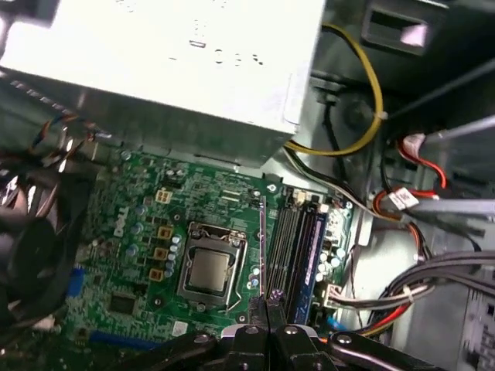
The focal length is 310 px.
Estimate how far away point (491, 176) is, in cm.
27.3
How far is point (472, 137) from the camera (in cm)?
19.1
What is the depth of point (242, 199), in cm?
27.4
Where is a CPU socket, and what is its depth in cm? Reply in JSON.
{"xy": [215, 249], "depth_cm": 26.4}
